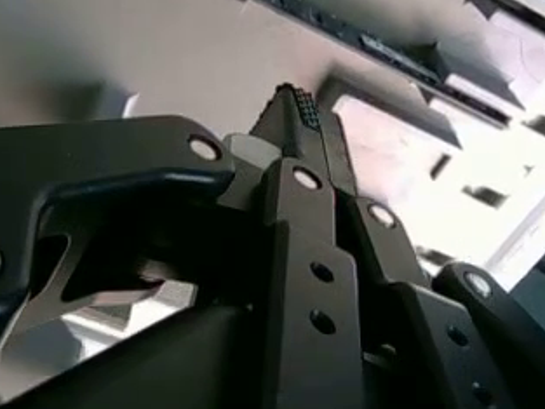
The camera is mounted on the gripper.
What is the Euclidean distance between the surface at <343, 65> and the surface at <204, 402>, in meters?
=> ~0.204 meters
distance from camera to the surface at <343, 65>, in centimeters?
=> ~26.3 centimeters
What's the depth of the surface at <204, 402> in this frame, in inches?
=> ~3.0 inches
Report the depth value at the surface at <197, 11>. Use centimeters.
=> ~24.8 centimeters
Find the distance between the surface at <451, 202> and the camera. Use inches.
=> ~12.1 inches
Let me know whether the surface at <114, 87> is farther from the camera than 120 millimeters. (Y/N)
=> Y
